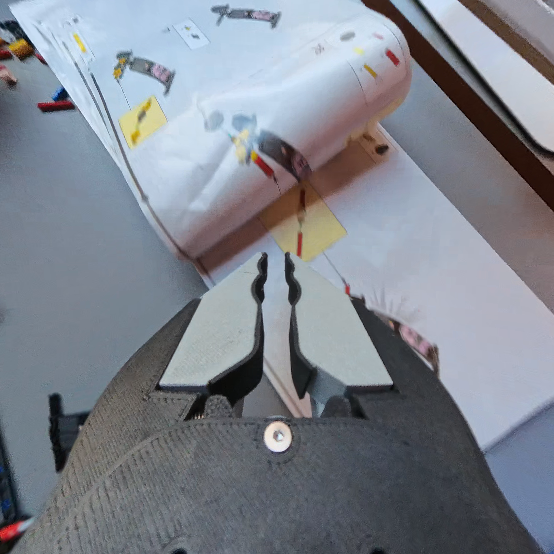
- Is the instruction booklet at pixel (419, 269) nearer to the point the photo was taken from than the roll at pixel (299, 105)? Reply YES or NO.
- NO
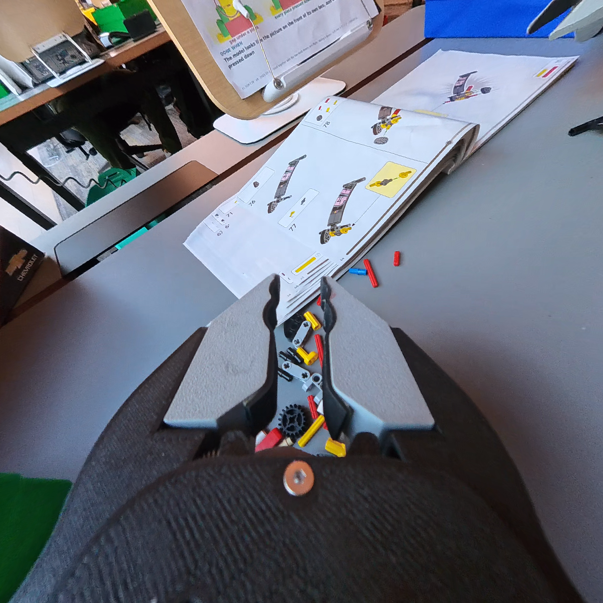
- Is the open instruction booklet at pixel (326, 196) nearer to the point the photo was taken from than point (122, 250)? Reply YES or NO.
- YES
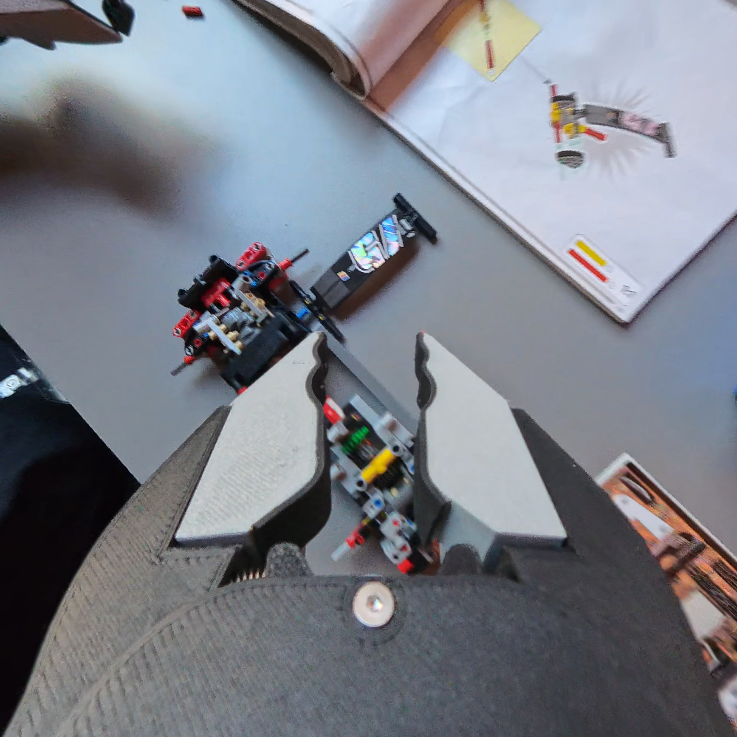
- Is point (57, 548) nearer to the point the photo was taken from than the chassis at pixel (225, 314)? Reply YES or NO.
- NO
